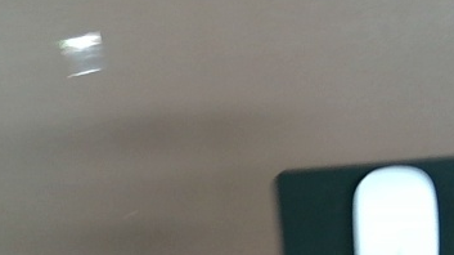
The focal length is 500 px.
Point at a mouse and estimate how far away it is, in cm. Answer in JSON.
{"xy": [394, 197], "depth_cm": 37.5}
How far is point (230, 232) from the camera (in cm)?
40.1
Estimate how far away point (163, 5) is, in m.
0.368
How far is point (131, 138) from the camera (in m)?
0.395
